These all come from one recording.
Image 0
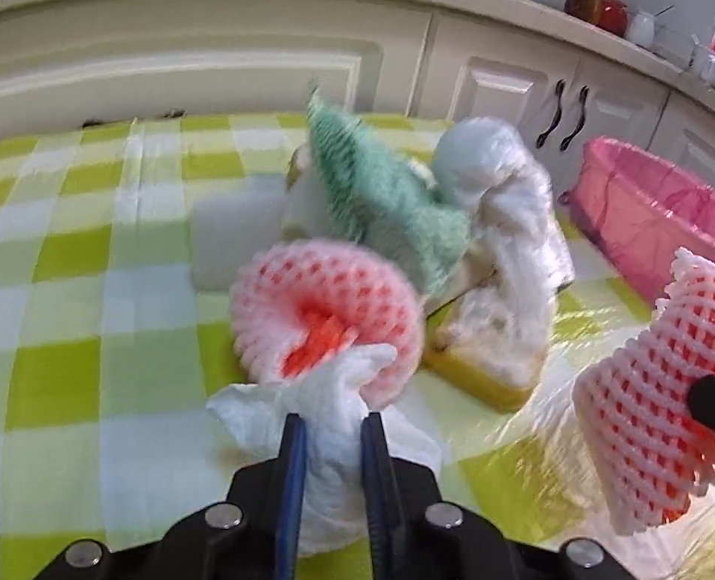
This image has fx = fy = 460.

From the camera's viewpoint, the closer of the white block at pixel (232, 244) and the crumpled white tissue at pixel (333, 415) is the crumpled white tissue.
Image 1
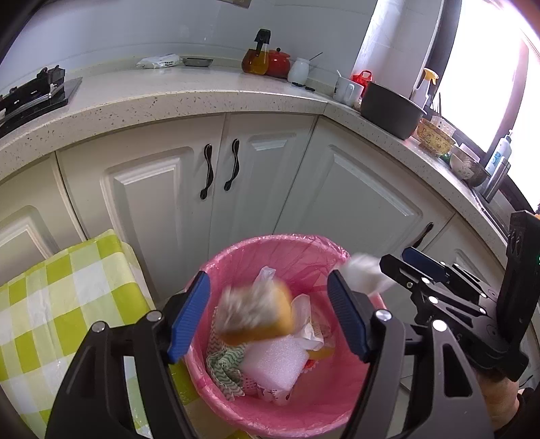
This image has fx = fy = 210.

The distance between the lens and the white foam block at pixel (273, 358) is 21.6 cm.
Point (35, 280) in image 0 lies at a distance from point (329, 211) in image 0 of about 20.6 cm.
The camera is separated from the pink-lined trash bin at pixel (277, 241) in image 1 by 26.6 cm.
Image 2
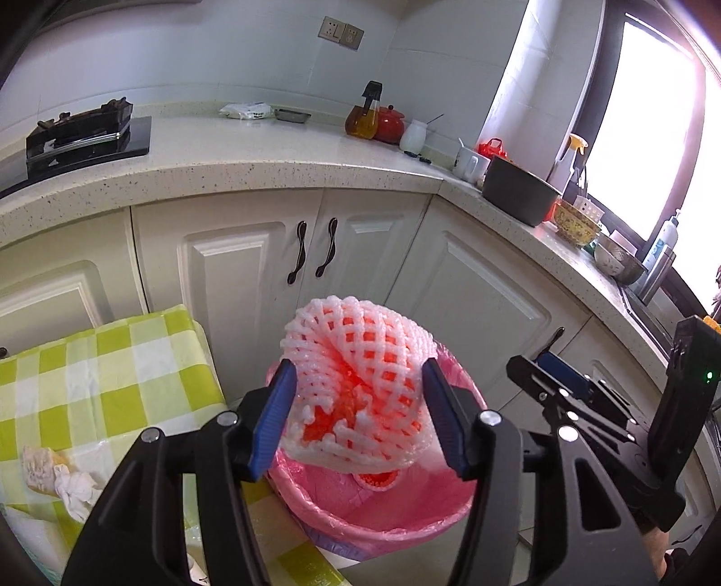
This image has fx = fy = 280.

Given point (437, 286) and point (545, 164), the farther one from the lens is point (545, 164).
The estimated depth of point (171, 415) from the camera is 22.9 cm.
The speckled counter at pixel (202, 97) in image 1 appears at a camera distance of 25.4 cm.
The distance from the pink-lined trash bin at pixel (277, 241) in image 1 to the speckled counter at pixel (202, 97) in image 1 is 23.1 cm.
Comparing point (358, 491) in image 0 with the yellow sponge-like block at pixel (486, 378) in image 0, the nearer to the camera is point (358, 491) in image 0.
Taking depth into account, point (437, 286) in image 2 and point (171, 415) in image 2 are 61.5 cm apart.
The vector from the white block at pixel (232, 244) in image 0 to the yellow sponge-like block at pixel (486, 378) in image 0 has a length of 16.0 cm.
